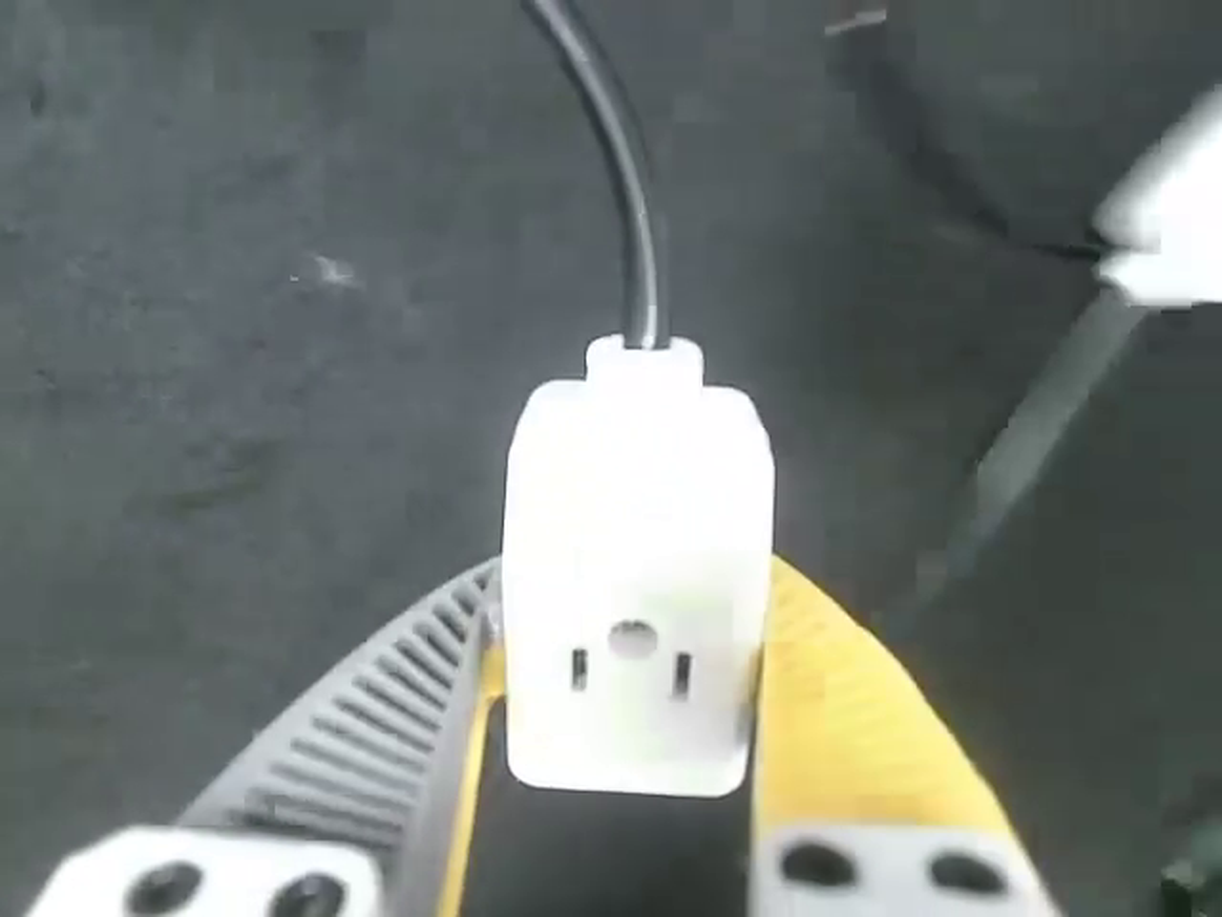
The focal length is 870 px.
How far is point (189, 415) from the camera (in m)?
0.20
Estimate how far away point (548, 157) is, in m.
0.18
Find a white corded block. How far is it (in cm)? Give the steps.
Pixel: (625, 726)
Endpoints: (502, 558), (767, 572)
Span in pixels = sqrt((767 - 502)^2 + (572 - 558)^2) = 265 px
Real span ≈ 3.2 cm
Distance = focal length * real span / span in pixels = 870 * 3.2 / 265 = 10.5 cm
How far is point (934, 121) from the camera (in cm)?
17.7
